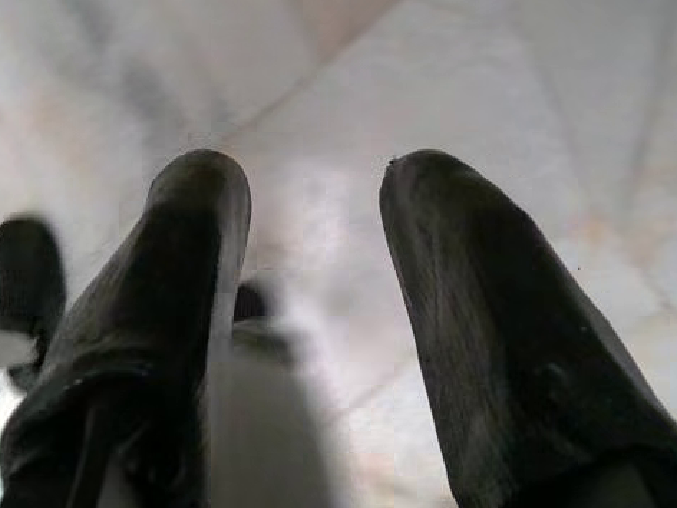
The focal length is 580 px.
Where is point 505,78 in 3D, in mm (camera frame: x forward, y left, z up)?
(661, -188, 199)

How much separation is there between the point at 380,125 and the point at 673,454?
59.5cm

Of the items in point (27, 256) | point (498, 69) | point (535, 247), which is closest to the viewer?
point (535, 247)

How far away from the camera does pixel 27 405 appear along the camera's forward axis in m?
0.08

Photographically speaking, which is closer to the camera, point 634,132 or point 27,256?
point 27,256

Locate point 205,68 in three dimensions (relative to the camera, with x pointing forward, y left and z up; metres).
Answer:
(0.626, 0.147, 0.206)

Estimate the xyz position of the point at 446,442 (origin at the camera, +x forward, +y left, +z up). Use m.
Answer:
(0.092, -0.017, -0.029)

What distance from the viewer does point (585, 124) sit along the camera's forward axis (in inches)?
26.56

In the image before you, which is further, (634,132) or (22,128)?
(634,132)

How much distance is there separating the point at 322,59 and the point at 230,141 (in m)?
0.14

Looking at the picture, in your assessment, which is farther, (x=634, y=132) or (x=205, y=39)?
(x=634, y=132)

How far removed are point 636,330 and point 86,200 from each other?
0.65m

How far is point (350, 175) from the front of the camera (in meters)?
0.65

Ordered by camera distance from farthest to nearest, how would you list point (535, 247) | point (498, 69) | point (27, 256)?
point (498, 69), point (27, 256), point (535, 247)

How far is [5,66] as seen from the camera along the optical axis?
0.60 meters

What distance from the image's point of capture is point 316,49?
0.64 m

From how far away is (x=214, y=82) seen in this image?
628mm

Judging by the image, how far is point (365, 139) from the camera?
650mm

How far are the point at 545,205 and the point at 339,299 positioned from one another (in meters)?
0.26

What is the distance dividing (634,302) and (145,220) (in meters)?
0.72

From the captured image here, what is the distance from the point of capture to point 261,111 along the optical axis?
636mm

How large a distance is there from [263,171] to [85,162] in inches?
7.74

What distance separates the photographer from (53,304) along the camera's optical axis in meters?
0.61
